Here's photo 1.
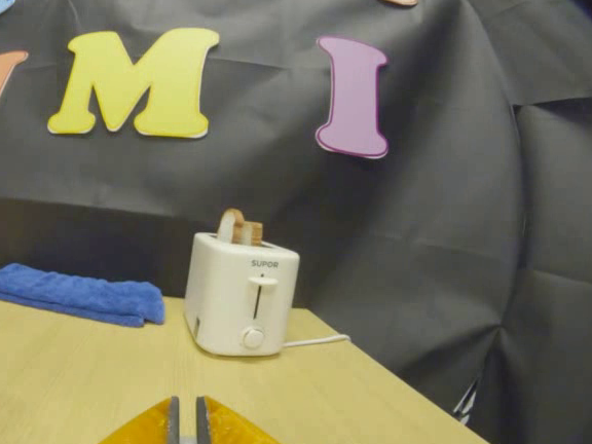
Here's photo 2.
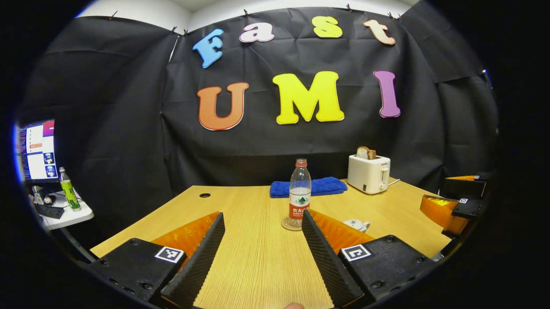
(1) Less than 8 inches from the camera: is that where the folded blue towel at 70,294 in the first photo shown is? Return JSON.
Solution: {"estimate": false}
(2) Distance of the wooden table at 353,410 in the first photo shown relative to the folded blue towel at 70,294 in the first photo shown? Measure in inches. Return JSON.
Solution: {"estimate_in": 20.2}
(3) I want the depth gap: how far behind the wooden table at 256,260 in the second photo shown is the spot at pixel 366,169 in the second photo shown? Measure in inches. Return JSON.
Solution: {"estimate_in": 11.7}
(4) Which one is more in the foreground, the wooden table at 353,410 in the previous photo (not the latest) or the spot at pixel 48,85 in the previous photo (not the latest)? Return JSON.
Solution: {"estimate": "wooden table at 353,410 in the previous photo (not the latest)"}
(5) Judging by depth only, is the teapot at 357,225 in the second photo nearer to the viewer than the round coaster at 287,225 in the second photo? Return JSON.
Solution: {"estimate": true}
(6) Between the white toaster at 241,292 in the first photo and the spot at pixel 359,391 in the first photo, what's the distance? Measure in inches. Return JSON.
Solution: {"estimate_in": 8.4}
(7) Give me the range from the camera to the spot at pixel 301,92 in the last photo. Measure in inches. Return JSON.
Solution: {"estimate_in": 28.4}
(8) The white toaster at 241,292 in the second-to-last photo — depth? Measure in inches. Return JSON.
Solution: {"estimate_in": 16.8}
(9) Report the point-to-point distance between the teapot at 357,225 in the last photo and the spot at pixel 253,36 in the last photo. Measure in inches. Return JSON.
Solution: {"estimate_in": 43.4}
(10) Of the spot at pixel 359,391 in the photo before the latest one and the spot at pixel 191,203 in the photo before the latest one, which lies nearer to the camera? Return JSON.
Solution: {"estimate": "spot at pixel 359,391 in the photo before the latest one"}
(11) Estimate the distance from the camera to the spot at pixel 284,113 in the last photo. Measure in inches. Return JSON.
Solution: {"estimate_in": 29.3}
